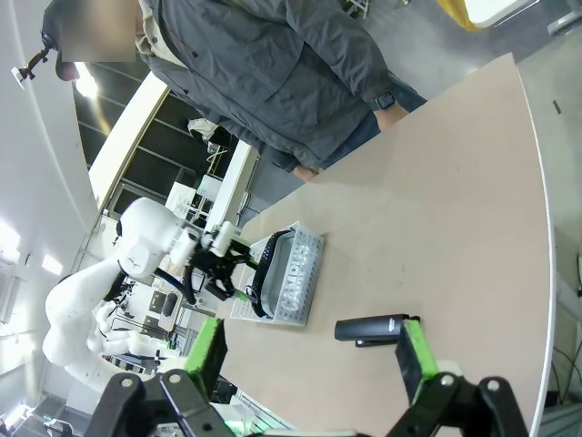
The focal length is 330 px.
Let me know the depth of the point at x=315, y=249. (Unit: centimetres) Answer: 68.1 centimetres
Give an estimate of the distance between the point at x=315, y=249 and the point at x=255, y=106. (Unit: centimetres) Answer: 35.4 centimetres
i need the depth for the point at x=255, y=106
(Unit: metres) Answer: 0.724 metres
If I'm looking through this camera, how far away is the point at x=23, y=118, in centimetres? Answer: 177.5 centimetres
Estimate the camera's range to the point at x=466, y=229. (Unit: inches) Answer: 14.6 inches
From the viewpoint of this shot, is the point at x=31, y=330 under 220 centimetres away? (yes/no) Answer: No
